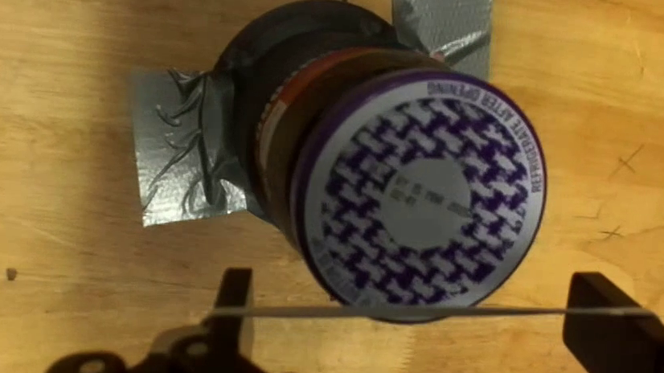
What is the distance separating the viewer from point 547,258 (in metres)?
0.326

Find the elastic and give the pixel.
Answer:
[298, 313]

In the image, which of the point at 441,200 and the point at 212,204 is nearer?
the point at 441,200

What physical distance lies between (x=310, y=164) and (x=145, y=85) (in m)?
0.145

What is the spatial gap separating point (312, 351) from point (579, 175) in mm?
169

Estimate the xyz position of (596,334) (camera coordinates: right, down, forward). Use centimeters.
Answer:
(6.5, 3.6, 14.8)

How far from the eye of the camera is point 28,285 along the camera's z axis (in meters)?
0.266

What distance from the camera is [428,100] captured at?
5.52 inches

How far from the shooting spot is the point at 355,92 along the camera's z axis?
0.142 metres

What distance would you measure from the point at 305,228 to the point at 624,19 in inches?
9.25

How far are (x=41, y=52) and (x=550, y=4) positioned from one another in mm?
231

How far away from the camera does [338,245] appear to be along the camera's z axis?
0.145 m

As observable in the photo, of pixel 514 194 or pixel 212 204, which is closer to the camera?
pixel 514 194

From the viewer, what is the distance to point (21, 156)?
251 mm

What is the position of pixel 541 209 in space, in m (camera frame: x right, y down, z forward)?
(0.054, 0.006, 0.155)

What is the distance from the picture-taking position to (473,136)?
14.6 cm

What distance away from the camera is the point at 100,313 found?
278 mm

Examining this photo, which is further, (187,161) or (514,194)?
(187,161)
